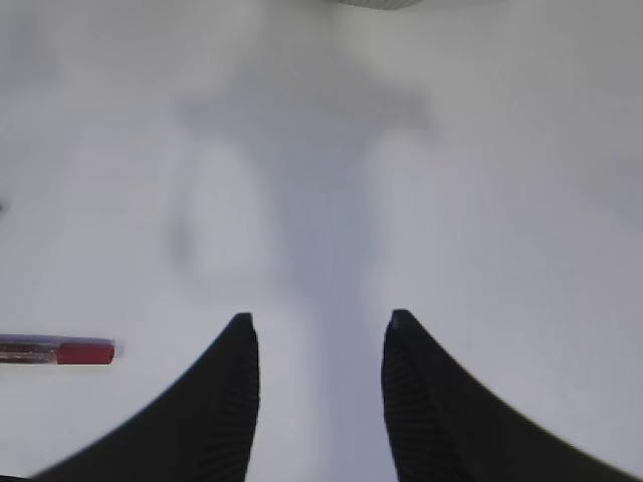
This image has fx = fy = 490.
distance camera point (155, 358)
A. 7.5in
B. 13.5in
B
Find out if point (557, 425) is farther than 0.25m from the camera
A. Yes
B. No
A
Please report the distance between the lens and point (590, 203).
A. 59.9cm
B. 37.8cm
B
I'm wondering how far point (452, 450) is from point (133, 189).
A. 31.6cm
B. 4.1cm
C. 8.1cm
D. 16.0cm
A
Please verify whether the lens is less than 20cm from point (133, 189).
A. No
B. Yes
A
